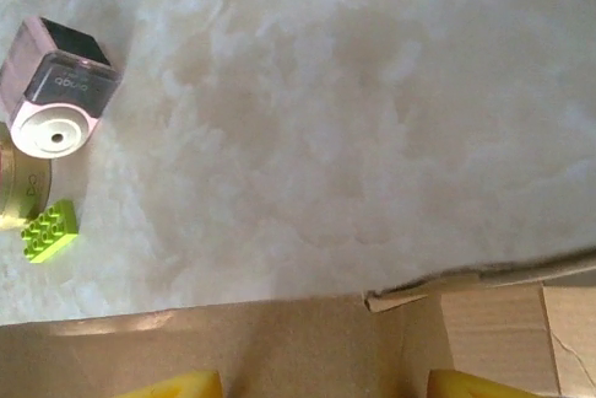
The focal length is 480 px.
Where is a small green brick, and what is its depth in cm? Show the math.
Pixel: (49, 231)
Endpoints: (38, 216), (63, 248)
Apparent size = √((63 − 38)² + (248 − 216)²) = 41 px
Actual size ≈ 3.5 cm
Distance from the camera = focal length × actual size / apparent size = 480 × 3.5 / 41 = 41.0 cm
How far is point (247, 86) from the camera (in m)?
0.30
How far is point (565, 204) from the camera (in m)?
0.20
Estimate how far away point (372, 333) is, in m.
0.08
